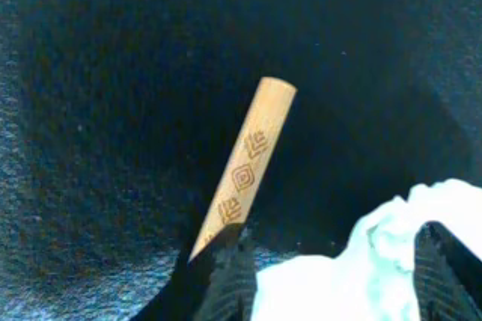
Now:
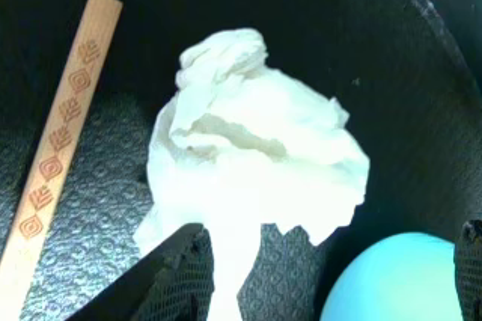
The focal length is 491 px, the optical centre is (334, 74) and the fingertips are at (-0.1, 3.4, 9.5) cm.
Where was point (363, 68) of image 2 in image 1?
out of view
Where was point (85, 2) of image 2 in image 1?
[257, 85]
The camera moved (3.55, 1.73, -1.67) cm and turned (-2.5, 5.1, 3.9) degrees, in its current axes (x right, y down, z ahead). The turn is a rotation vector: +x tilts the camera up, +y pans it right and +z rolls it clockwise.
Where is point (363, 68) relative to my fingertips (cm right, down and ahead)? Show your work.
Match in image 1: out of view, so can't triangulate
Estimated depth ≈ 15.7 cm
Right of the camera = (x − centre x) × depth ÷ focal length = (363 − 334) × 15.7 ÷ 491 = 0.9 cm
Down from the camera = (y − centre y) × depth ÷ focal length = (68 − 74) × 15.7 ÷ 491 = -0.2 cm
From the fingertips = (right, down, depth) − fingertips = (0.9, -0.2, 15.7) − (-0.1, 3.4, 9.5) = (1.0, -3.6, 6.2) cm
Between the fingers? no
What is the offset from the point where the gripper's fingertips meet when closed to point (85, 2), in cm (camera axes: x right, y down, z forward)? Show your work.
Match in image 1: (257, 85)
Lens distortion: small
With the camera's turn undone = (257, 85) rotated by (2.5, -5.1, -3.9) degrees = (212, 70)
Parallax in x = 212 − 85 = 127 px
Pixels from centre = 212 − 334 = -122 px
Depth = (focal length × move right − pixels from centre × move ahead) ÷ parallax = (491 × 3.55 − (-122) × (-1.67)) ÷ 127 = (1743.05 − 203.74) ÷ 127 = 1539.31 ÷ 127 = 12.1 cm
Right of the camera = (x − centre x) × depth ÷ focal length = (85 − 334) × 12.1 ÷ 491 = -6.1 cm
Down from the camera = (y − centre y) × depth ÷ focal length = (2 − 74) × 12.1 ÷ 491 = -1.8 cm
From the fingertips = (right, down, depth) − fingertips = (-6.1, -1.8, 12.1) − (-0.1, 3.4, 9.5) = (-6.0, -5.2, 2.6) cm
Between the fingers? no
